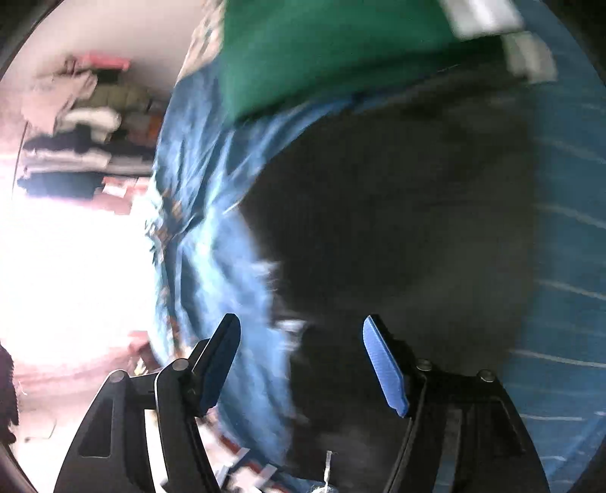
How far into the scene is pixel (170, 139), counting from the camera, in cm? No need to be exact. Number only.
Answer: 44
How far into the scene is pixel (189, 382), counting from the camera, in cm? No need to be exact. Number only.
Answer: 7
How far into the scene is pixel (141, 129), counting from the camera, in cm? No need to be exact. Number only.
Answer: 123
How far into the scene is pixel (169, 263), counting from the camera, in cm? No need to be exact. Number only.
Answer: 48
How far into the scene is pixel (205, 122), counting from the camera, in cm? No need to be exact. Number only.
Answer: 36
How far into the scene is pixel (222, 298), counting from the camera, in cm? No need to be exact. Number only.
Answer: 36
